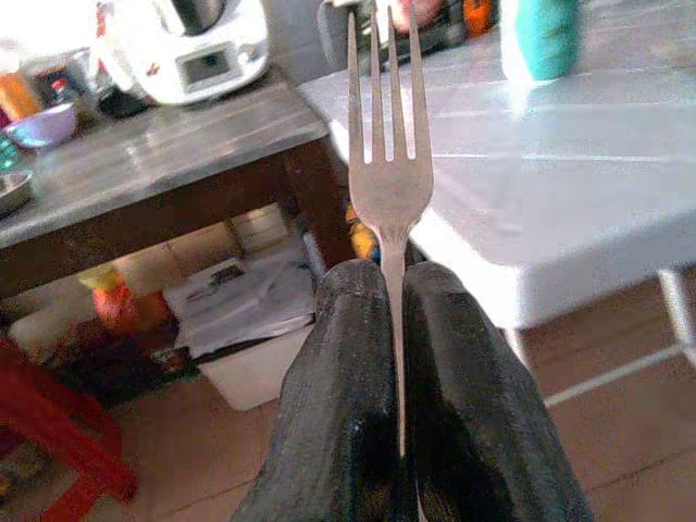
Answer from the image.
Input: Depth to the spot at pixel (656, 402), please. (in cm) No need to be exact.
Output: I'd estimate 87 cm.
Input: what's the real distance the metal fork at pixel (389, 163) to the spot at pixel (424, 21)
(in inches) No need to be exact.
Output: Straight line: 31 in.
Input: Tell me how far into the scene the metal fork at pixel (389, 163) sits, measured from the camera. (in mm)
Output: 118 mm from the camera.
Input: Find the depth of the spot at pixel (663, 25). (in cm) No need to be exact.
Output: Approximately 55 cm.
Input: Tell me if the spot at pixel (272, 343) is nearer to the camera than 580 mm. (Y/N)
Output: N.
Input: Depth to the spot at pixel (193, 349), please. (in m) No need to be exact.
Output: Roughly 0.99 m.
